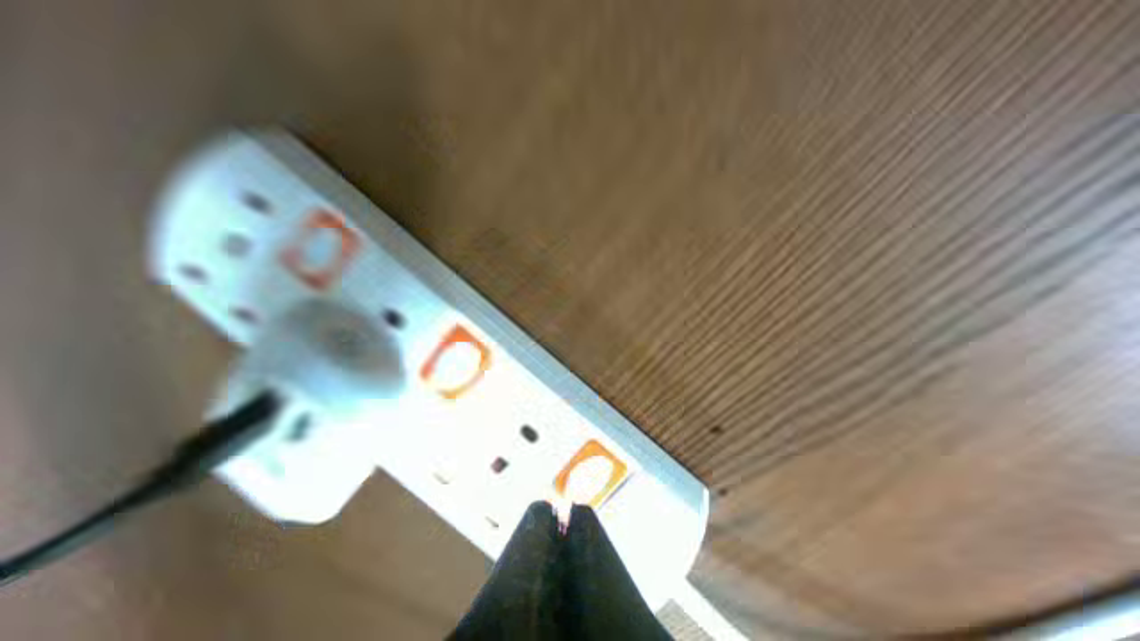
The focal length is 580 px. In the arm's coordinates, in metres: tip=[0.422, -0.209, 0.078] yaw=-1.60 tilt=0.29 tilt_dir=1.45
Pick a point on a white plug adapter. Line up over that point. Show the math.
White plug adapter: at (314, 348)
Spot straight below the gripper: (655, 311)
Error right in the image ≈ -0.082 m
Error up in the image ≈ 0.002 m
Image right, in the arm's axes = (cos(yaw), sin(yaw)) = (cos(-1.60), sin(-1.60)) = (-0.029, -1.000)
Image up, in the arm's axes = (-sin(yaw), cos(yaw)) = (1.000, -0.029)
Move = error right × image right + error up × image up = -0.082 × (-0.029, -1.000) + 0.002 × (1.000, -0.029) = (0.004, 0.082) m
Goal = tip + move = (0.422, -0.209) + (0.004, 0.082) = (0.426, -0.127) m
Distance to move = √(0.004² + 0.082²) = 0.082 m
Lined up before the move (within 0.02 m)? 0.082 ≥ 0.02, so no
